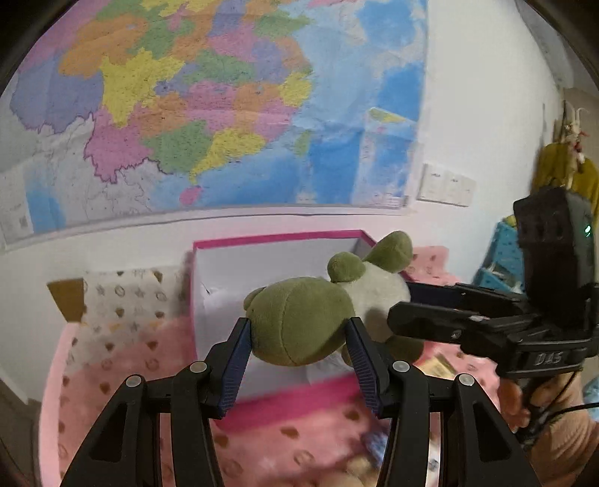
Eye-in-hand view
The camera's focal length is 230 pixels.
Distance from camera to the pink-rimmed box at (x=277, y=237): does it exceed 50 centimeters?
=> no
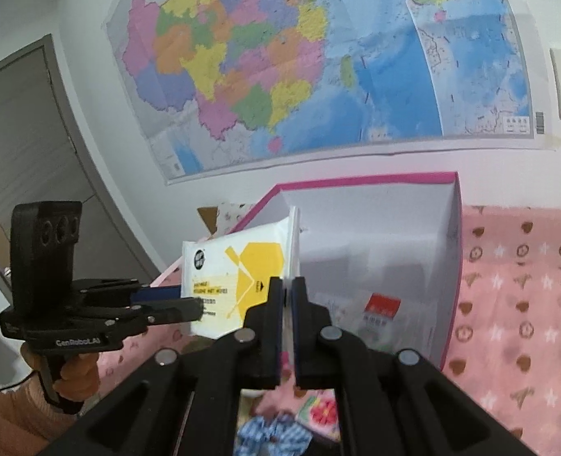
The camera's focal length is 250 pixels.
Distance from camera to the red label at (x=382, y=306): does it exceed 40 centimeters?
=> no
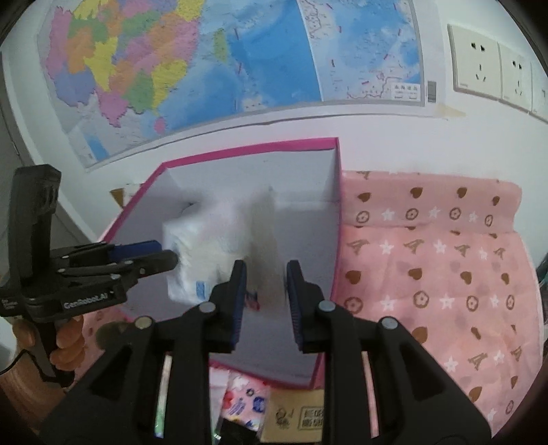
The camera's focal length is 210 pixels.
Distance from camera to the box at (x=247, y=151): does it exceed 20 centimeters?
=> yes
